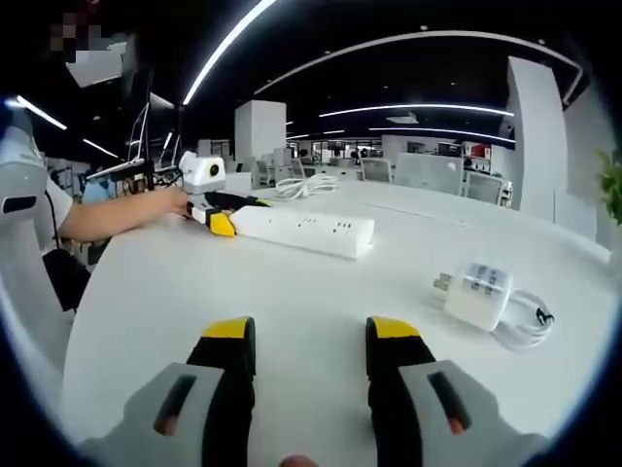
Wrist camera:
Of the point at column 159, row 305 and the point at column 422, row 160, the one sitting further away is the point at column 422, row 160.
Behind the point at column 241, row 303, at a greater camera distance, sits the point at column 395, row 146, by 454 centimeters.
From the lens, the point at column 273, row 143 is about 423 centimeters away.
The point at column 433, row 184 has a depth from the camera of 108 centimeters.
